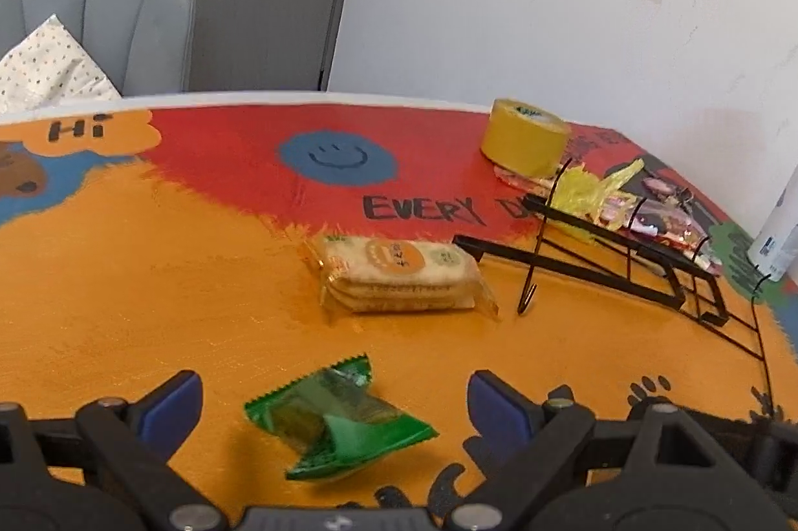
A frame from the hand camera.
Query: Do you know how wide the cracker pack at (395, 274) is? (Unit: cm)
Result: 4.0 cm
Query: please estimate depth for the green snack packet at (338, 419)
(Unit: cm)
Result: 15.6 cm
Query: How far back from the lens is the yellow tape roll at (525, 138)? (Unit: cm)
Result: 39.7 cm
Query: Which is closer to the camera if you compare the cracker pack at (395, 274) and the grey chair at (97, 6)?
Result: the cracker pack
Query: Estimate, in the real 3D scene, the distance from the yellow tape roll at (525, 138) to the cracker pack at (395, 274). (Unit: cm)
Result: 24.1 cm
